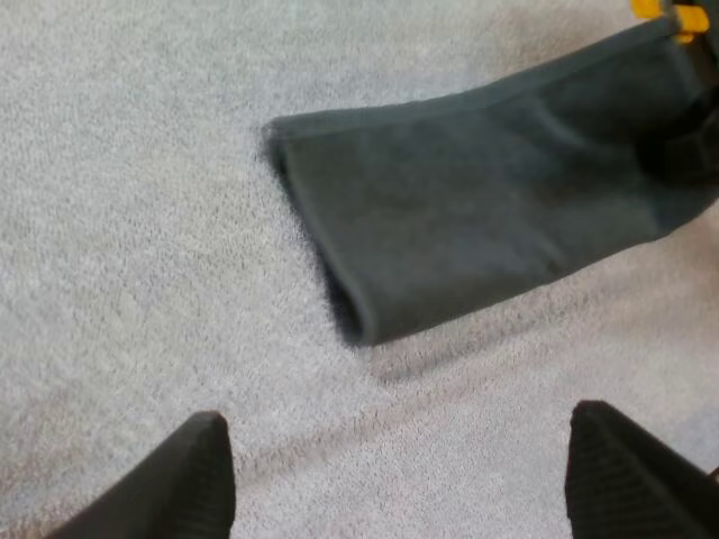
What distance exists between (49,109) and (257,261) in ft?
0.390

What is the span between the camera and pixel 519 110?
480 millimetres

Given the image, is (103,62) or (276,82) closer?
(103,62)

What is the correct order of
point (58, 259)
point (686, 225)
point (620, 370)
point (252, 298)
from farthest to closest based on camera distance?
point (686, 225) → point (620, 370) → point (252, 298) → point (58, 259)

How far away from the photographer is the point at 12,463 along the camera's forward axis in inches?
10.62

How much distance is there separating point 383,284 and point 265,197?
81mm

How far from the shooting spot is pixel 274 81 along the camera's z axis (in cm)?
39.3

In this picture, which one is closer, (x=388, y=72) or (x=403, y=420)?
(x=403, y=420)

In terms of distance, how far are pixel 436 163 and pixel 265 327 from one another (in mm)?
165

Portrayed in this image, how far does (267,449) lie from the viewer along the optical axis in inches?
12.69

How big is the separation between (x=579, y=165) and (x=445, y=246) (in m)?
0.144

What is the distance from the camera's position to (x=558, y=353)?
1.439 feet

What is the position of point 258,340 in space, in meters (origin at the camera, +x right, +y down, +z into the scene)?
(-0.057, 0.029, 0.337)

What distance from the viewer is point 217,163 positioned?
0.357m

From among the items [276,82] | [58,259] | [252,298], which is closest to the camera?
[58,259]

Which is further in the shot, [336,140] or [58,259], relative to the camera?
[336,140]

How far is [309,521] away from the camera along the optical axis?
0.323 metres

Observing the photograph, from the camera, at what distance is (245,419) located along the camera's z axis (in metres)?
0.322

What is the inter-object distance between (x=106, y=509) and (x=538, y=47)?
1.719 ft

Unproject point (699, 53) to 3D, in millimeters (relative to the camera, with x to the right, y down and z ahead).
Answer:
(312, -220, 662)

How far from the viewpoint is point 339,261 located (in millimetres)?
375

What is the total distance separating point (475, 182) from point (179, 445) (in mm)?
383

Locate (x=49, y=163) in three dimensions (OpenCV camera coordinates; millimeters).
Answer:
(-148, -54, 314)
